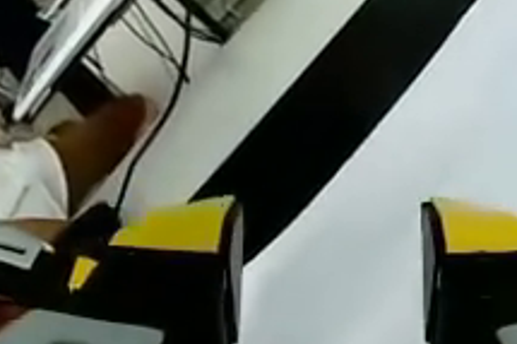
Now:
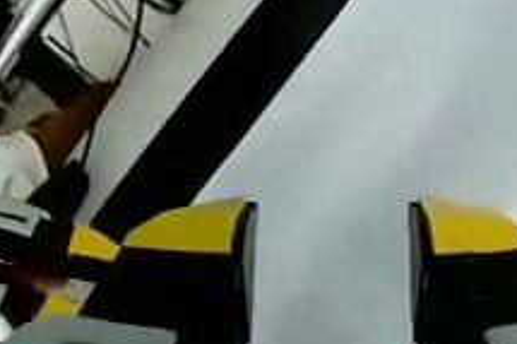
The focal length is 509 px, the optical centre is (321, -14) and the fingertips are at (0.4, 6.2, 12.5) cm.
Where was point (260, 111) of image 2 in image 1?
[321, 185]
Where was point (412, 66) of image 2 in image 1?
[495, 165]
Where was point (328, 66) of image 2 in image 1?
[398, 147]
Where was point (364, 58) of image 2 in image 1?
[439, 147]
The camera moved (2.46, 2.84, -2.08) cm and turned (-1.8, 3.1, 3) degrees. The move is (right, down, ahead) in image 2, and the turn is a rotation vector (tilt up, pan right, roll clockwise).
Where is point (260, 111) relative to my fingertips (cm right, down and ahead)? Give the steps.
In image 1: (321, 185)
Lens distortion: too large to triangulate
Depth by eye ≈ 26.9 cm
Right of the camera ≈ -3.3 cm
Down from the camera ≈ 6.8 cm
Offset = (right, down, depth) - fingertips = (-3.3, 6.8, 26.9) - (0.4, 6.2, 12.5) = (-3.7, 0.6, 14.4) cm
Would the fingertips close on that exact spot? no
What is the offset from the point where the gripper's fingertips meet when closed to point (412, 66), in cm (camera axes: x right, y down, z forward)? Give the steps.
In image 1: (495, 165)
Lens distortion: too large to triangulate
Depth by eye ≈ 20.8 cm
Right of the camera = (x - centre x) · depth / focal length = (412 - 321) · 20.8 / 509 = 3.7 cm
Down from the camera = (y - centre y) · depth / focal length = (66 - (-14)) · 20.8 / 509 = 3.3 cm
Offset = (right, down, depth) - fingertips = (3.7, 3.3, 20.8) - (0.4, 6.2, 12.5) = (3.3, -2.9, 8.3) cm
Would the fingertips close on that exact spot? no
